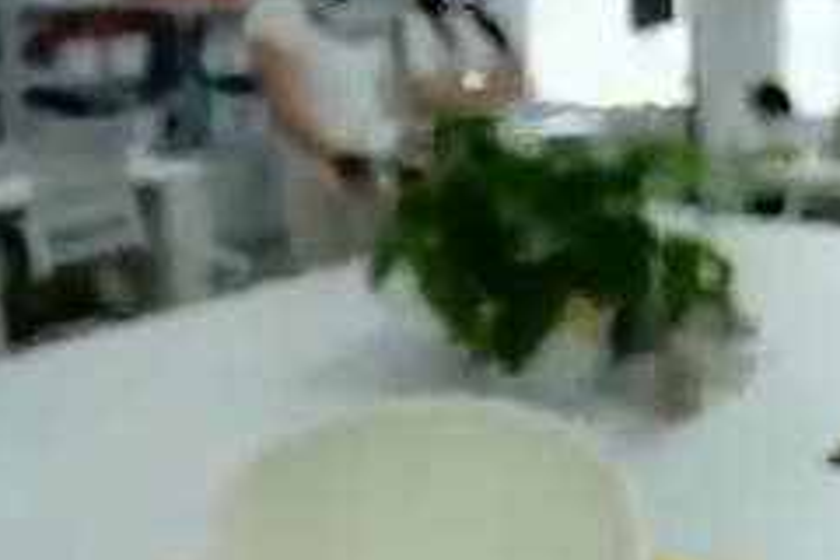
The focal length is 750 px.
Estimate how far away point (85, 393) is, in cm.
83.5
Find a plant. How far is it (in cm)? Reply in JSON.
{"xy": [523, 239], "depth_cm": 66.3}
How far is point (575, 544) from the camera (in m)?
0.111
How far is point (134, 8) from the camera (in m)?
5.348
